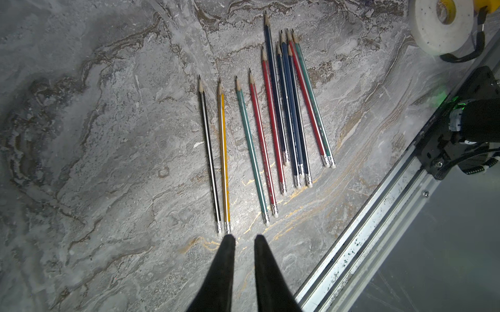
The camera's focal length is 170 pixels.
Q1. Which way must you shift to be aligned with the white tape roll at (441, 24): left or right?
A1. Going by the photo, right.

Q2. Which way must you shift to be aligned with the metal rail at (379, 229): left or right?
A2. Going by the photo, right.

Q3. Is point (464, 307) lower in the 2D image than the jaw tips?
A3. Yes.

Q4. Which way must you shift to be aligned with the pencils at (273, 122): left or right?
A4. Going by the photo, right.

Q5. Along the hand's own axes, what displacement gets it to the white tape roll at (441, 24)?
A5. Shift 307 millimeters right, 126 millimeters up and 264 millimeters forward.

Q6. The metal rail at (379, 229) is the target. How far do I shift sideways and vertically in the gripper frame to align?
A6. The sideways and vertical offset from the gripper's axis to the metal rail at (379, 229) is 215 millimeters right and 150 millimeters down.

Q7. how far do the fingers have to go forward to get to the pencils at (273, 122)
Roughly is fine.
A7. Approximately 158 millimeters.

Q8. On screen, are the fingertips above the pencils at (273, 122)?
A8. No.

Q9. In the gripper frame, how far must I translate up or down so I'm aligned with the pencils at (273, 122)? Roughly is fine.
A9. Just 12 millimeters up.

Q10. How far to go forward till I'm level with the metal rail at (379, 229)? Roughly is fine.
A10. Looks like 133 millimeters.

